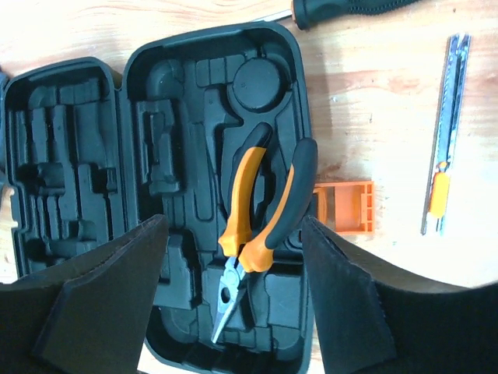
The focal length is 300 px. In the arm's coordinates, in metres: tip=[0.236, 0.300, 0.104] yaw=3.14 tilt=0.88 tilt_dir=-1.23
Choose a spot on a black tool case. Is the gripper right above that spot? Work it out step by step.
Black tool case: pixel (104, 156)
Spot straight below the gripper: (277, 207)
Offset right in the image ≈ -0.162 m
Offset up in the image ≈ 0.040 m
Image right, in the arm's axes = (cos(yaw), sin(yaw)) = (cos(3.14), sin(3.14)) = (-1.000, 0.002)
Image up, in the arm's axes = (-sin(yaw), cos(yaw)) = (-0.002, -1.000)
Move = offset right × image right + offset up × image up = -0.162 × (-1.000, 0.002) + 0.040 × (-0.002, -1.000) = (0.162, -0.040) m
Target = tip + move = (0.236, 0.300) + (0.162, -0.040) = (0.398, 0.260) m
Length of the move = √(0.162² + (-0.040)²) = 0.167 m
Lined up (within 0.02 m)? 0.167 ≥ 0.02, so no
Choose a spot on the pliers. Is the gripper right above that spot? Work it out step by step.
Pliers: pixel (250, 255)
Spot straight below the gripper: (277, 207)
Offset right in the image ≈ -0.008 m
Offset up in the image ≈ -0.027 m
Image right, in the arm's axes = (cos(yaw), sin(yaw)) = (cos(3.14), sin(3.14)) = (-1.000, 0.002)
Image up, in the arm's axes = (-sin(yaw), cos(yaw)) = (-0.002, -1.000)
Move = offset right × image right + offset up × image up = -0.008 × (-1.000, 0.002) + (-0.027) × (-0.002, -1.000) = (0.008, 0.027) m
Target = tip + move = (0.236, 0.300) + (0.008, 0.027) = (0.244, 0.327) m
Length of the move = √(0.008² + 0.027²) = 0.028 m
Lined up (within 0.02 m)? 0.028 ≥ 0.02, so no
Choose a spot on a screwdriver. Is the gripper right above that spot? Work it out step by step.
Screwdriver: pixel (306, 13)
Spot straight below the gripper: (277, 207)
Offset right in the image ≈ 0.022 m
Offset up in the image ≈ 0.128 m
Image right, in the arm's axes = (cos(yaw), sin(yaw)) = (cos(3.14), sin(3.14)) = (-1.000, 0.002)
Image up, in the arm's axes = (-sin(yaw), cos(yaw)) = (-0.002, -1.000)
Move = offset right × image right + offset up × image up = 0.022 × (-1.000, 0.002) + 0.128 × (-0.002, -1.000) = (-0.022, -0.128) m
Target = tip + move = (0.236, 0.300) + (-0.022, -0.128) = (0.214, 0.172) m
Length of the move = √((-0.022)² + (-0.128)²) = 0.130 m
Lined up (within 0.02 m)? 0.130 ≥ 0.02, so no
